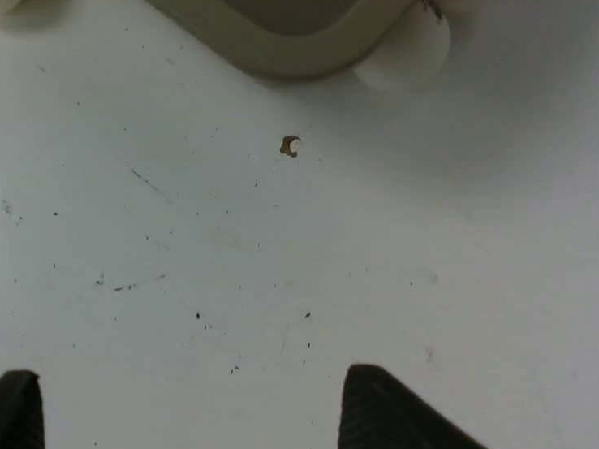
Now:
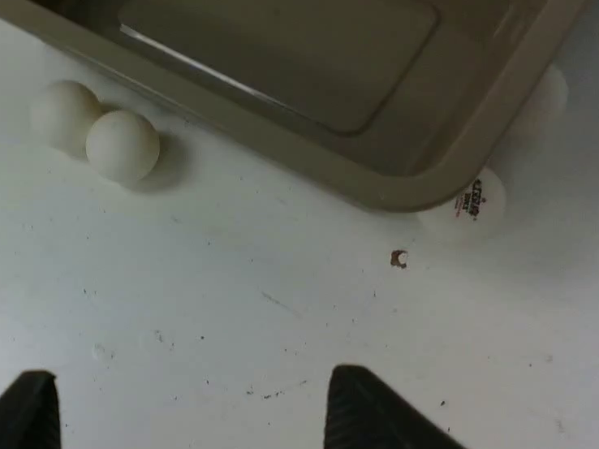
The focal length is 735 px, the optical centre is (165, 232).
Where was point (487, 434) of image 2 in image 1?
[352, 352]
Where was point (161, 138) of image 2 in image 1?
out of view
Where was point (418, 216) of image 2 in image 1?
[322, 97]
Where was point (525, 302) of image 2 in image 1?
[422, 210]
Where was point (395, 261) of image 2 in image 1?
[286, 149]
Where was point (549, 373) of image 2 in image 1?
[432, 292]
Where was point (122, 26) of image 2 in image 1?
out of view
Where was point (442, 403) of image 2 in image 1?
[307, 315]
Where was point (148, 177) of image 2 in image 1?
[15, 10]
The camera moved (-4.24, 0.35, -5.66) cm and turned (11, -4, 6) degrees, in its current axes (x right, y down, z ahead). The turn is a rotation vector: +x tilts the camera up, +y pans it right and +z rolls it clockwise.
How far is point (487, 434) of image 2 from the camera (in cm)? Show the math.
In image 1: (352, 352)
Lens distortion: small
Corrected for the turn = (352, 352) rotated by (-11, 4, -6) degrees = (439, 483)
Disparity in y = 483 - 434 = 49 px
Pixels from centre = 483 - 232 = 251 px
Depth = (focal length * move down - pixels from centre * move ahead) / disparity = (735 * 0.35 - 251 * (-5.66)) / 49 = (257.25 - (-1420.66)) / 49 = 1677.91 / 49 = 34.2 cm
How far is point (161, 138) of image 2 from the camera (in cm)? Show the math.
In image 1: out of view, so can't triangulate
Depth by eye ~ 42.6 cm
